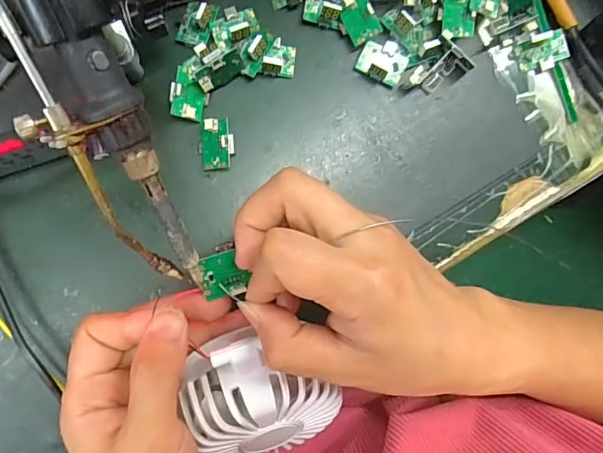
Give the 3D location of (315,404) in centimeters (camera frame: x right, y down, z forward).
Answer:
(0.7, 9.4, 25.3)

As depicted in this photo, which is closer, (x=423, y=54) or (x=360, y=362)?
(x=360, y=362)

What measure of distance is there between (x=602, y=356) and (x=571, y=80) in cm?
18.5

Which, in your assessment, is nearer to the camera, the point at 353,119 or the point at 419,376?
the point at 419,376

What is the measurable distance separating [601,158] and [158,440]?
1.072 feet

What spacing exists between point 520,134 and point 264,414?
9.75 inches

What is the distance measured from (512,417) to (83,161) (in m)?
0.24

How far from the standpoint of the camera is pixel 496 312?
22.9 cm

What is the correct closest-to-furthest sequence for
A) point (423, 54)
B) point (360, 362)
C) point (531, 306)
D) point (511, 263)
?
point (360, 362)
point (531, 306)
point (423, 54)
point (511, 263)

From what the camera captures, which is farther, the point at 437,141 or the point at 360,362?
the point at 437,141

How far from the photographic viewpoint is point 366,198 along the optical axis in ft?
1.03

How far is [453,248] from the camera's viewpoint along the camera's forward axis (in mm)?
320

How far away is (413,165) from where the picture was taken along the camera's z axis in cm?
31.8

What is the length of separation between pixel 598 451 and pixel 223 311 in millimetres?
185

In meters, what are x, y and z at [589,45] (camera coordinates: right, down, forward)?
(0.195, -0.123, 0.324)

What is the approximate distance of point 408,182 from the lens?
31.7 centimetres

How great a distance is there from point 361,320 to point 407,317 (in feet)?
0.06

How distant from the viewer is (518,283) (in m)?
1.05

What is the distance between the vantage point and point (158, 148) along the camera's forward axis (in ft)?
1.00

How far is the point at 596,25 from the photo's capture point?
1.048ft

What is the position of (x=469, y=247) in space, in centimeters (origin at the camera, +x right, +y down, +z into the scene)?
(11.2, 1.4, 32.1)

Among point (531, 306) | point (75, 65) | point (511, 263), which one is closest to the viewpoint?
point (75, 65)

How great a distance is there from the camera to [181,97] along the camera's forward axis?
0.961 feet
